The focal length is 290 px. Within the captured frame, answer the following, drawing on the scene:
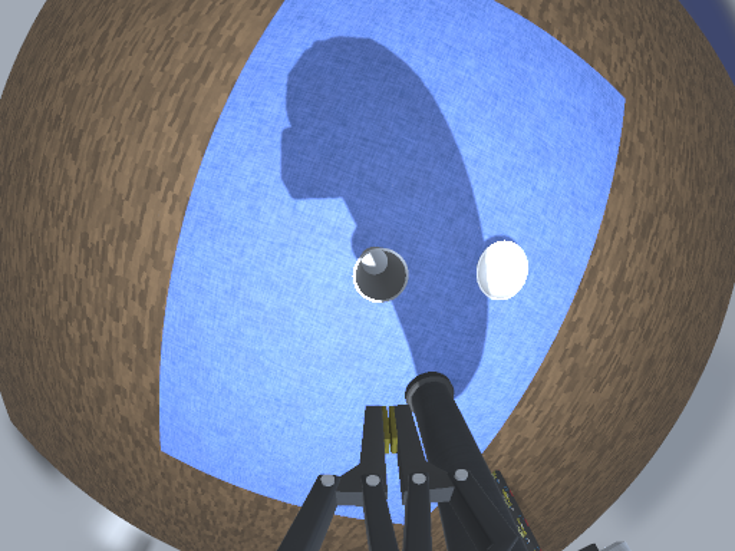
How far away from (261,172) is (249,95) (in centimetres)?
14.0

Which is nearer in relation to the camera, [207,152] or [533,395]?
[207,152]

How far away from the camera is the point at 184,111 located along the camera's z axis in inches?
45.24

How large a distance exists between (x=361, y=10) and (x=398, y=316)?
54.0 cm

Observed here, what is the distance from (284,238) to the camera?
43.9 centimetres

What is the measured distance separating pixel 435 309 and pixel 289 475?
0.500 m

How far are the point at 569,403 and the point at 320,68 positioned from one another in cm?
234.0

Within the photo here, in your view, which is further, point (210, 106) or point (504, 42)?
point (210, 106)

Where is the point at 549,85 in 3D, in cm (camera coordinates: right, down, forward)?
(34.4, -36.0, 39.7)

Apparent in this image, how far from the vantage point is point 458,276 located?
0.463 metres

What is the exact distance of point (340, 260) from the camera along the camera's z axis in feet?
1.476

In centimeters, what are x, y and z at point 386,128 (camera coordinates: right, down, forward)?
(3.0, -22.6, 41.1)

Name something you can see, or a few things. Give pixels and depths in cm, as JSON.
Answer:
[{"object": "cup", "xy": [379, 274], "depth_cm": 44.7}, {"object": "bowl", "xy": [501, 270], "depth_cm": 46.1}]

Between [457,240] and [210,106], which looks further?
[210,106]

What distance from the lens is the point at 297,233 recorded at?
1.438 feet

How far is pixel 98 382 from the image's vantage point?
4.745ft

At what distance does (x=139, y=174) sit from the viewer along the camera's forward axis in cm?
119.9

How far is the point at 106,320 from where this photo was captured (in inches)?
53.33
